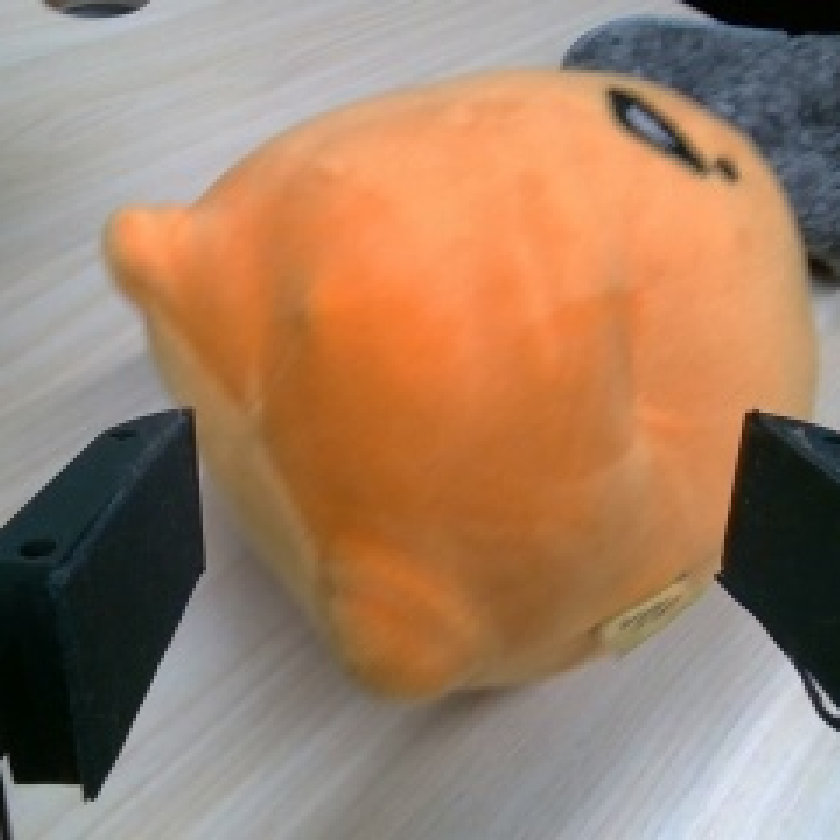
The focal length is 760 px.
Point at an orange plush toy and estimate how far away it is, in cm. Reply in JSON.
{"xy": [481, 369], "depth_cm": 12.0}
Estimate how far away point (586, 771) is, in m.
0.173
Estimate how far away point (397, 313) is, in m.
0.121
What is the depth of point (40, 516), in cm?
7.4
